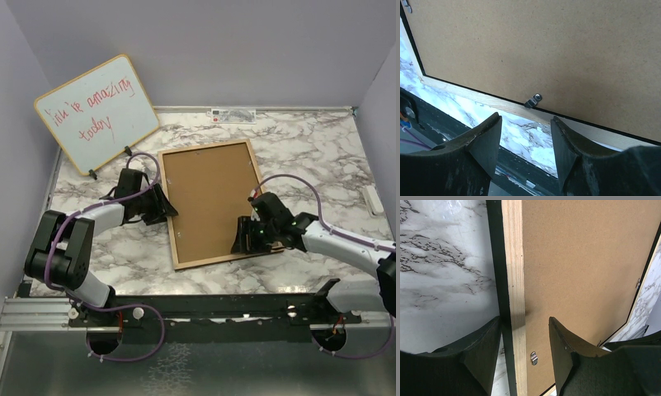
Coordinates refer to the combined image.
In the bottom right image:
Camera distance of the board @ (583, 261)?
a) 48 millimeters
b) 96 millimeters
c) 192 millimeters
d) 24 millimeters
c
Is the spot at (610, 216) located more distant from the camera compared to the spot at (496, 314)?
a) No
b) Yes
b
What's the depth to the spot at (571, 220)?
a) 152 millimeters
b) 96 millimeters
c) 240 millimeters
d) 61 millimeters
a
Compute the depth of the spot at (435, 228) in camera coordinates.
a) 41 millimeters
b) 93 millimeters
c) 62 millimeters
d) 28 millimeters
b
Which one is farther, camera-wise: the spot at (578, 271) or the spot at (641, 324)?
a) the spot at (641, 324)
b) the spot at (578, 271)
a
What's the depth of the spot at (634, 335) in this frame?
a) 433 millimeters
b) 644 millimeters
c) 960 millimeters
b
